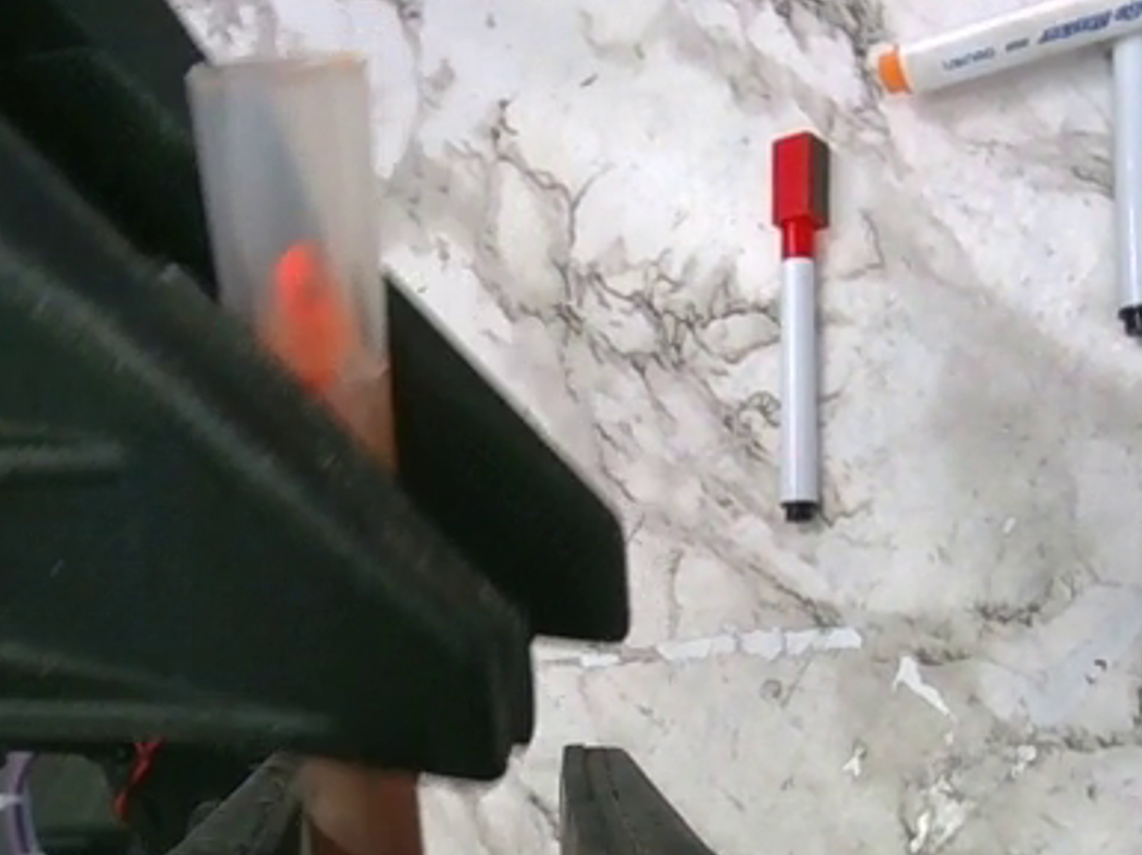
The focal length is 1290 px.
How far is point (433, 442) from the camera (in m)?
0.106
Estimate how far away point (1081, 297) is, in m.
0.304
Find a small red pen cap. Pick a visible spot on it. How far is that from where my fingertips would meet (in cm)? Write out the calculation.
Where the fingertips would meet: at (450, 768), depth ≈ 14.9 cm
Small red pen cap: at (800, 155), depth ≈ 34.3 cm
Ahead = object depth - fingertip depth = 34.3 - 14.9 = 19.4 cm
Right of the fingertips ≈ 8.5 cm
Down from the fingertips ≈ -14.0 cm
Straight-line distance = sqrt(ahead^2 + right^2 + down^2) = sqrt(19.4^2 + 8.5^2 + (-14.0)^2) = 25.4 cm
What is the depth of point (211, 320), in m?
0.093
